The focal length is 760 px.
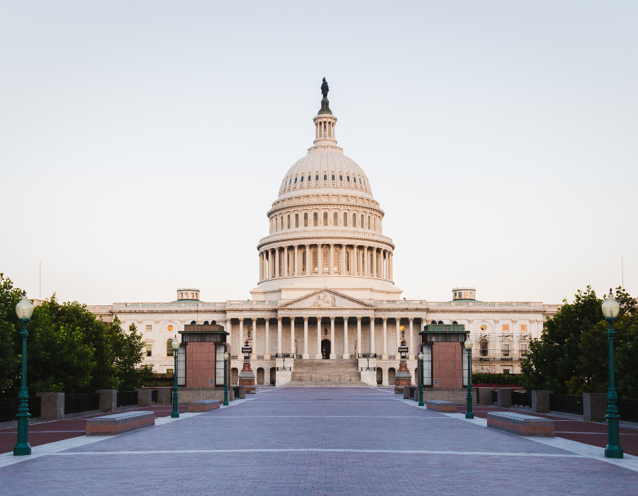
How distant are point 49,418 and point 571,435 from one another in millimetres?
22576

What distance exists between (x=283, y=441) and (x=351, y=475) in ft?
24.6

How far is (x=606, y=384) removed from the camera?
40.7 m

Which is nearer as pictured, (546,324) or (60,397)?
(60,397)

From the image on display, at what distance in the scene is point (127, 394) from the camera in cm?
4628

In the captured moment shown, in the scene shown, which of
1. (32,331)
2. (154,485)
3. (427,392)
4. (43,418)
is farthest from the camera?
(427,392)

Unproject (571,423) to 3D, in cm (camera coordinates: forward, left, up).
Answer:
(3422, -1133, -789)

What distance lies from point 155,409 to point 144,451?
2280 centimetres

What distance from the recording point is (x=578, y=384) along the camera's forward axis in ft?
151

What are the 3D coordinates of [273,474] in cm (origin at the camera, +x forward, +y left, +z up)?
(1781, 107, -530)

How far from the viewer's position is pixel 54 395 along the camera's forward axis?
34469 millimetres

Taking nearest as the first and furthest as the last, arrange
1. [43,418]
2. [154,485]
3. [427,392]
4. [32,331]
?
[154,485]
[43,418]
[32,331]
[427,392]

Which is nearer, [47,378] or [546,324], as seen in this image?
[47,378]

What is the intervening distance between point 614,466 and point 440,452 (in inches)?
191

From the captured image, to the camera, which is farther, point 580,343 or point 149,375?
point 149,375

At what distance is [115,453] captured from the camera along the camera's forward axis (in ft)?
72.0

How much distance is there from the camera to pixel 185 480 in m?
17.0

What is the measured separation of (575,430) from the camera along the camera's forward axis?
1197 inches

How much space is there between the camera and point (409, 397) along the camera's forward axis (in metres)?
58.6

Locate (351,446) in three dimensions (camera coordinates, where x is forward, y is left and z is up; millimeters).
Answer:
(23922, -1014, -6228)

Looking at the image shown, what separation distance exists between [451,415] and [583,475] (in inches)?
844

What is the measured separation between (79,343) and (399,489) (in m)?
35.6

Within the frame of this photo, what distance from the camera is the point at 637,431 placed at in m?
30.2
